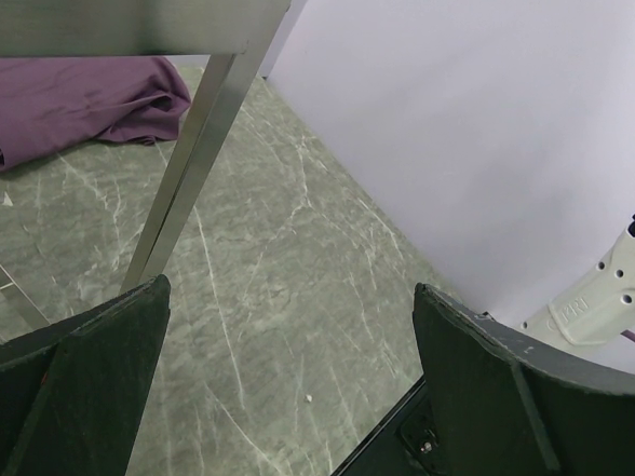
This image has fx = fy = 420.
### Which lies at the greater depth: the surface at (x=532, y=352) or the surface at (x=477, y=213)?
surface at (x=477, y=213)

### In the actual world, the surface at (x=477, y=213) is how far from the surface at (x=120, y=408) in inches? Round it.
29

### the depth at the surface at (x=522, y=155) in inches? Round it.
28

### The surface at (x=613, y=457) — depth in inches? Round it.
2

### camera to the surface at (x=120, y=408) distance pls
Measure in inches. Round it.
4

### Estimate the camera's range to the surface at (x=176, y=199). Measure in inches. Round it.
8

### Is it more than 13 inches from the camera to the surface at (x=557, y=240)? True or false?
true

